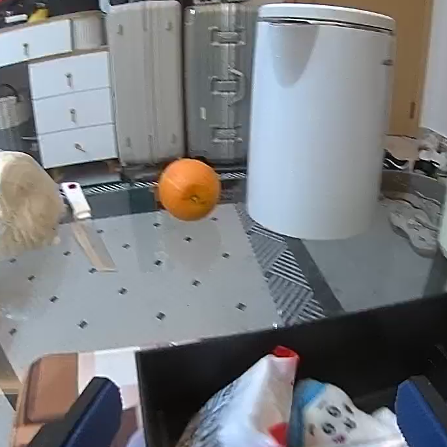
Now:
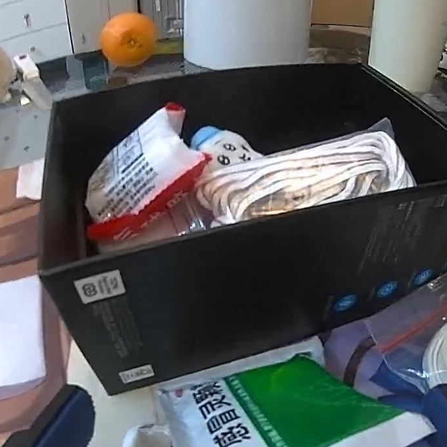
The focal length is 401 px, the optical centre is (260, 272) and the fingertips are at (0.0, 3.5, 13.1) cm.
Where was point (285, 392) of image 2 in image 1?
out of view
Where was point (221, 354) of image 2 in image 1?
out of view
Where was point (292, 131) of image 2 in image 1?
[386, 367]
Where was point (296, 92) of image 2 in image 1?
[398, 331]
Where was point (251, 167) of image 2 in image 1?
out of view
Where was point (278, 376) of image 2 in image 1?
out of view
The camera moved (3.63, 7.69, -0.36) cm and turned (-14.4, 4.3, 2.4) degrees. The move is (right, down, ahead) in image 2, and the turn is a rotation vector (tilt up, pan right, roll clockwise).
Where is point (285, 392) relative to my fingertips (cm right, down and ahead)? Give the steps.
Match in image 1: out of view, so can't triangulate
Estimated depth ≈ 12.4 cm
Right of the camera = (x − centre x) × depth / focal length = (285 − 260) × 12.4 / 401 = 0.8 cm
Down from the camera = (y − centre y) × depth / focal length = (392 − 272) × 12.4 / 401 = 3.7 cm
From the fingertips = (right, down, depth) − fingertips = (0.8, 3.7, 12.4) − (0.0, 3.5, 13.1) = (0.8, 0.2, -0.7) cm
Is that point where the fingertips would close? yes
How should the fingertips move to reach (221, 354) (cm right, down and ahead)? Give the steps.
Match in image 1: out of view, so can't triangulate
Estimated depth ≈ 15.6 cm
Right of the camera = (x − centre x) × depth / focal length = (221 − 260) × 15.6 / 401 = -1.5 cm
Down from the camera = (y − centre y) × depth / focal length = (354 − 272) × 15.6 / 401 = 3.2 cm
From the fingertips = (right, down, depth) − fingertips = (-1.5, 3.2, 15.6) − (0.0, 3.5, 13.1) = (-1.5, -0.3, 2.5) cm
Is that point where the fingertips would close? no
